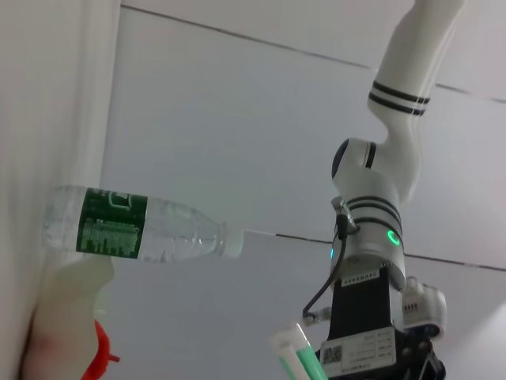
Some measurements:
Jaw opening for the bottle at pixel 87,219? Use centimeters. Around 5.7 centimeters.
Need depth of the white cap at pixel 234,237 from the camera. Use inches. Around 18.2 inches.
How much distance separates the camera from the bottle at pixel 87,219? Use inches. Around 16.3 inches.
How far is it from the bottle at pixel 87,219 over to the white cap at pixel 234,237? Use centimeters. Around 13.4 centimeters.
